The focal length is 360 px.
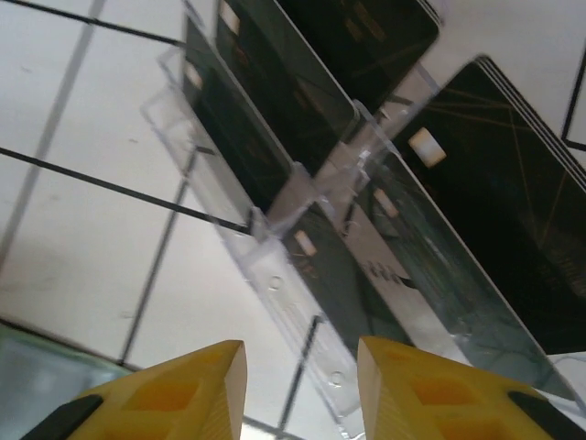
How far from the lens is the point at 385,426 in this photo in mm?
66

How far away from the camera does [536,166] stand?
0.313 ft

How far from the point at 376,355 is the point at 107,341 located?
0.192 metres

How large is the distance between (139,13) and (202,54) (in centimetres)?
11.7

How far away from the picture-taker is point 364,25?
0.112 meters

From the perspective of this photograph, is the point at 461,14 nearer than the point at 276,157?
No

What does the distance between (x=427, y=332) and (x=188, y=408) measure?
163 mm

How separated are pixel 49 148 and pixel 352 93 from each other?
0.206 meters

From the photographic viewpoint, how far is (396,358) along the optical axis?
7.6 centimetres

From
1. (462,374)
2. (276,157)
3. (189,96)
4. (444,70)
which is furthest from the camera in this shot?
(444,70)

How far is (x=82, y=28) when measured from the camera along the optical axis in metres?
0.238

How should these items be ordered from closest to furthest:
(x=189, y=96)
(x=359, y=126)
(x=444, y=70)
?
(x=359, y=126) < (x=189, y=96) < (x=444, y=70)

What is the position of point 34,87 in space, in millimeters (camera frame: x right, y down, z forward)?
(-171, -90, 237)

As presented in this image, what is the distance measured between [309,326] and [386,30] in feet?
0.491

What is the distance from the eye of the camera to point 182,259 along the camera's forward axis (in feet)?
0.702

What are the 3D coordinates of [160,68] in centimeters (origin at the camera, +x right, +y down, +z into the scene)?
(-8.4, -9.9, 22.9)

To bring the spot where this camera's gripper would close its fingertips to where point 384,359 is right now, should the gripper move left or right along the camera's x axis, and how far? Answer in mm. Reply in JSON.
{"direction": "right", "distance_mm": 17}

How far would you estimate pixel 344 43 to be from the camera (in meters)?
0.121

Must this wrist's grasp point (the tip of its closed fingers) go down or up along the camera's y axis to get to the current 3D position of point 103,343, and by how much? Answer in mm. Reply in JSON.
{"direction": "down", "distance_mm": 37}

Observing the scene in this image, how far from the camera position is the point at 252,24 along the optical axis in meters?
0.138

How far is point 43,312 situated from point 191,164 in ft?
0.422

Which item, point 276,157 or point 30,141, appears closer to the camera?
point 276,157

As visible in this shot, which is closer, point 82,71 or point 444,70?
point 444,70

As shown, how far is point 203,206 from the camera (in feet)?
0.709

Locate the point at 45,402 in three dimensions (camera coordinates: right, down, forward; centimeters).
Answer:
(-14.1, 10.2, 20.5)

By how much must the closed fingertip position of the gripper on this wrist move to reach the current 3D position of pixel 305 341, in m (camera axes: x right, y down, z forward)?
(0.005, 0.031, 0.108)

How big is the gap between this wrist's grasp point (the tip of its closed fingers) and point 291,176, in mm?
73
